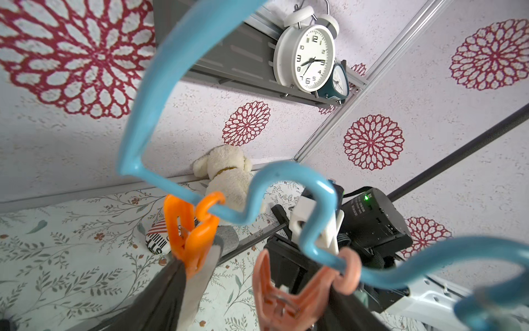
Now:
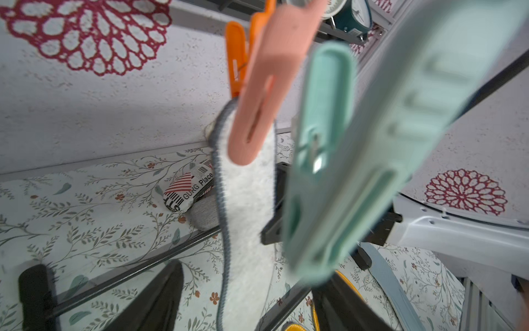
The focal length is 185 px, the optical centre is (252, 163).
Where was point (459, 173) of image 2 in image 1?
[421, 220]
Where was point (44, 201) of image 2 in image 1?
[15, 242]
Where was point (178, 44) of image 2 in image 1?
[177, 94]
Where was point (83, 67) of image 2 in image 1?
[80, 111]
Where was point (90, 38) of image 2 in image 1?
[92, 88]
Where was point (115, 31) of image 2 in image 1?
[117, 83]
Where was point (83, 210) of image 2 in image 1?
[57, 251]
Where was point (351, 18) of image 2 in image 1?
[332, 88]
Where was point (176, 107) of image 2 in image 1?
[167, 145]
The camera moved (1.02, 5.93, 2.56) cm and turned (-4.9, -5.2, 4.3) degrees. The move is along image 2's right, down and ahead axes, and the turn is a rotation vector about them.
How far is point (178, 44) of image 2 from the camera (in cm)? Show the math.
Same point in image 1: (177, 94)
Lens distortion: small, but non-square pixels can throw off triangulation
Depth ≈ 35.9 cm
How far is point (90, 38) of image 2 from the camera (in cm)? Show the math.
Same point in image 1: (92, 88)
Lens distortion: small, but non-square pixels can throw off triangulation
Depth ≈ 28.2 cm
